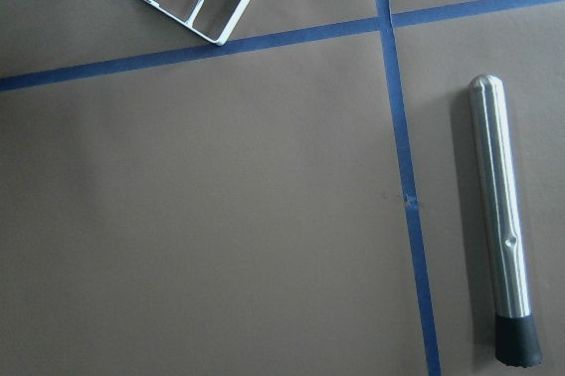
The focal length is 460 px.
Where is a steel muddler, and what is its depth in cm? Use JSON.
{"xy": [502, 229], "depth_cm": 32.6}
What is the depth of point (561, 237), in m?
0.344
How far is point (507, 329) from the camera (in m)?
0.331
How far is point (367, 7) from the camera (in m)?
0.338
